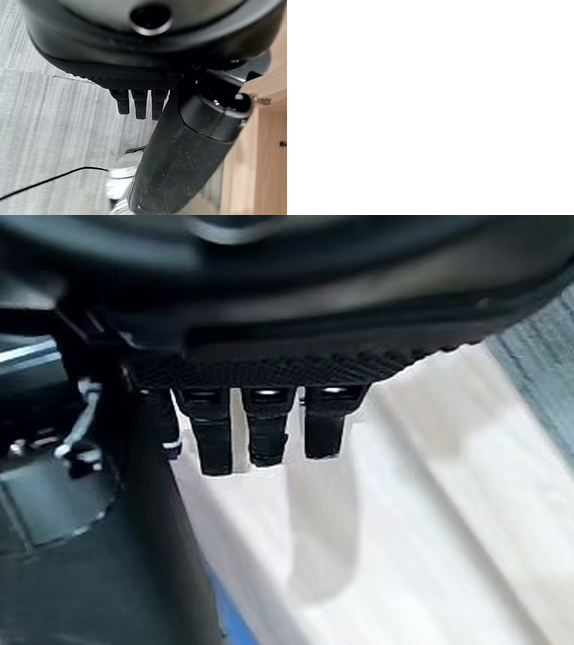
Would point (354, 593) be farther from the viewpoint than point (91, 558)? Answer in JSON. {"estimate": true}
Would point (270, 358) be farther from the viewpoint than point (285, 547)? Answer in JSON. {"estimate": false}
From this vantage point, how far off is point (155, 373), in millimetres? Answer in JSON. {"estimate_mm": 66}
Depth to point (201, 584), please. Report lengths in millimetres. Answer in JSON. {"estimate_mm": 70}
i need the depth for point (277, 381)
Report lengths in millimetres. Answer in JSON. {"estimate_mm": 74}
